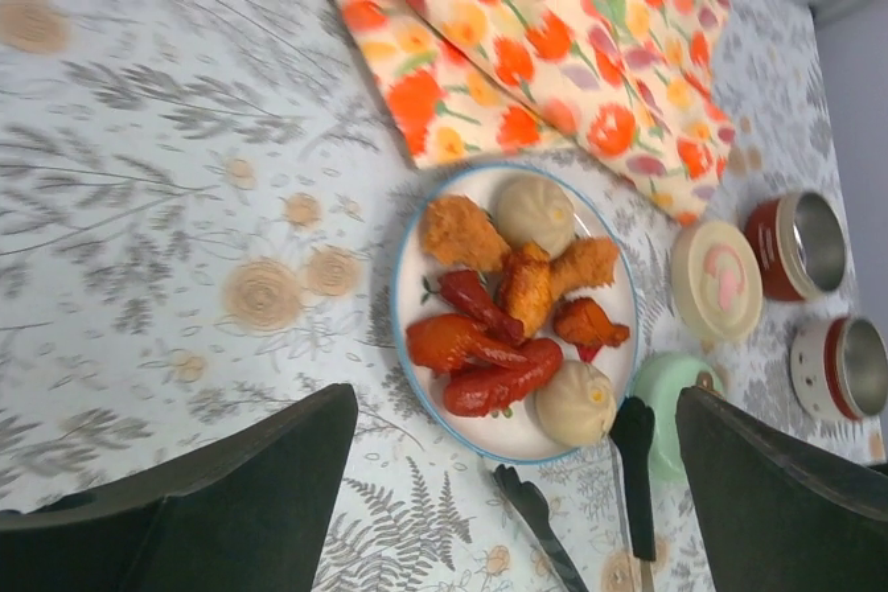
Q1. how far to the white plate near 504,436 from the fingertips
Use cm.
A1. Approx. 23.3 centimeters

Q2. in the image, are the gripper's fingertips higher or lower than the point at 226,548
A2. Higher

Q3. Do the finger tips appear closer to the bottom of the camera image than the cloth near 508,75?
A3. Yes

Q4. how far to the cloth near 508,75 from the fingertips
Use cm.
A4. Approx. 31.7 centimeters

